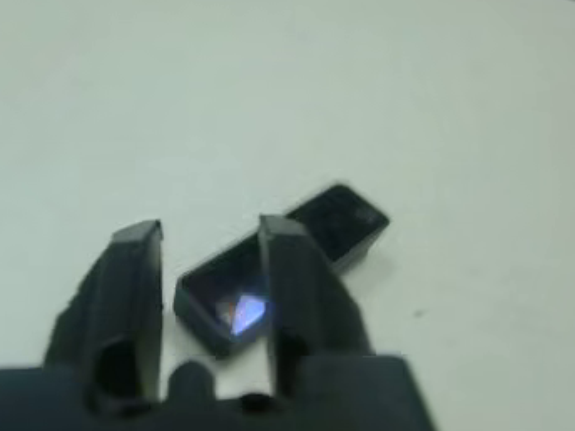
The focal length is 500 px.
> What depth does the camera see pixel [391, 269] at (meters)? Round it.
Roughly 0.21 meters
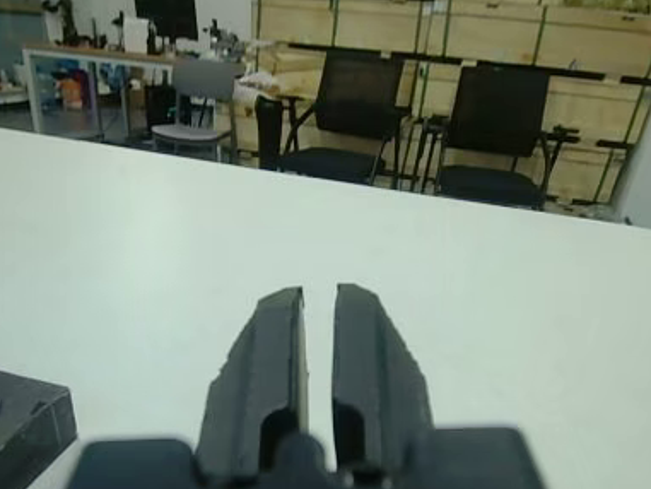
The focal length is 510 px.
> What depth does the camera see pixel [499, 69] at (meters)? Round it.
Roughly 2.46 meters
